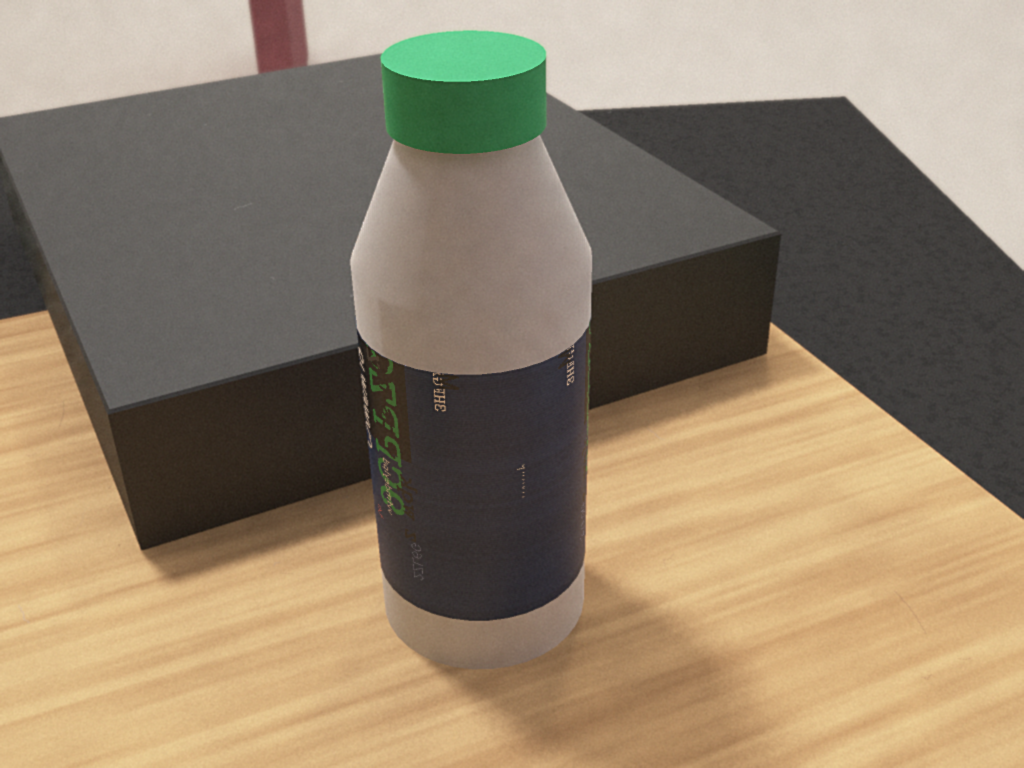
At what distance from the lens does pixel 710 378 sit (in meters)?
0.364

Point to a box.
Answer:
(254,285)

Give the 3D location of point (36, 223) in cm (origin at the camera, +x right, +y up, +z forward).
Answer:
(-14.7, 5.0, 36.3)

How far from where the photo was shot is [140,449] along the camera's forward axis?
285 millimetres

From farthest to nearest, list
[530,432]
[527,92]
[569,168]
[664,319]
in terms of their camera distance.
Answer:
1. [569,168]
2. [664,319]
3. [530,432]
4. [527,92]

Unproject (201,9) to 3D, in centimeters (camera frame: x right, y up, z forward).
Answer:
(-101.4, 122.3, 384.1)

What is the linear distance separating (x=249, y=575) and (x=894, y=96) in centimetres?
305.8

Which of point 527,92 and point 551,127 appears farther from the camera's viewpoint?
point 551,127

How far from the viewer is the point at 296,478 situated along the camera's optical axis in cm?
31.1

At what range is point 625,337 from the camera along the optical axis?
342 mm

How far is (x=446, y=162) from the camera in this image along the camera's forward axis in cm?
21.0

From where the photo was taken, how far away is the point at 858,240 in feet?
1.458

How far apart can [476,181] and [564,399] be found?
0.161ft

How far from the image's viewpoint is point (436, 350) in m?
0.219

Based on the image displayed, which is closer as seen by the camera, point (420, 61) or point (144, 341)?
point (420, 61)

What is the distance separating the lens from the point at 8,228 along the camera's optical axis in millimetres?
465

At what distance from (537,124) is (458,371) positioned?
4.8 cm
